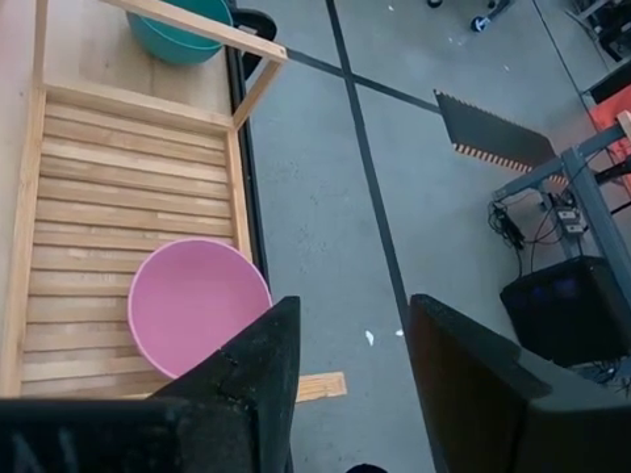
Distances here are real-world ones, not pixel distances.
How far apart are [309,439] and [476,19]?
379.7 cm

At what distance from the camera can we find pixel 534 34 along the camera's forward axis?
15.477ft

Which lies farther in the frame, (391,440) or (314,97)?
(314,97)

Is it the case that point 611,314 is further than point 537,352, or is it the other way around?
point 537,352

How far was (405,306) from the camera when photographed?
1.910 m

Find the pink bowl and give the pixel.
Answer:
[199,309]

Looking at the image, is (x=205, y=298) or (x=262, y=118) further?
(x=262, y=118)

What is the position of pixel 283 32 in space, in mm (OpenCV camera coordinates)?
(-173, -1096, 2277)

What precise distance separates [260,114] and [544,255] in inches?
74.32

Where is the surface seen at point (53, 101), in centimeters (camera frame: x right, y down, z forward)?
(-31.2, -16.0, 49.9)

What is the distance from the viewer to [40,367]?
1.264 feet

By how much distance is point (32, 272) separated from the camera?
16.29 inches

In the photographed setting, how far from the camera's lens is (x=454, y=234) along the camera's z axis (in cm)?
234.1

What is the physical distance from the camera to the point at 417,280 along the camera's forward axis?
2.024m

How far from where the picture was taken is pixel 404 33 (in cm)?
303.3

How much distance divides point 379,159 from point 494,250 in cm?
90.2

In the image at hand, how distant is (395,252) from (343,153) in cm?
55.7

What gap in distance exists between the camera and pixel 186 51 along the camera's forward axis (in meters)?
0.579
